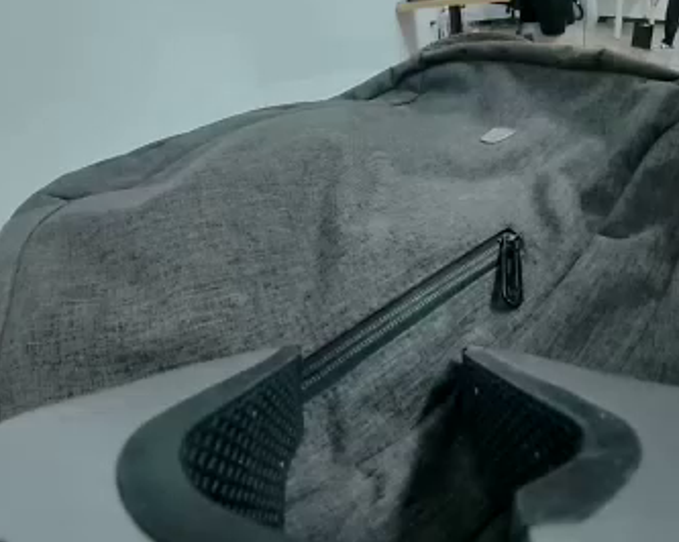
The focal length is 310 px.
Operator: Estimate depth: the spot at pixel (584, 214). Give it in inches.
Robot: 5.2
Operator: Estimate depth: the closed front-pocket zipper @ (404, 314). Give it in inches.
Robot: 4.7
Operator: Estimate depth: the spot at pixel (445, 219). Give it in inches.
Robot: 5.6
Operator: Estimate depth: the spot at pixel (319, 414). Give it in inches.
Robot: 4.8
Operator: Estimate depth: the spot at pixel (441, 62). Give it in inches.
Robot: 9.3
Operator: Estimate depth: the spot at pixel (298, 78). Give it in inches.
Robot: 26.2
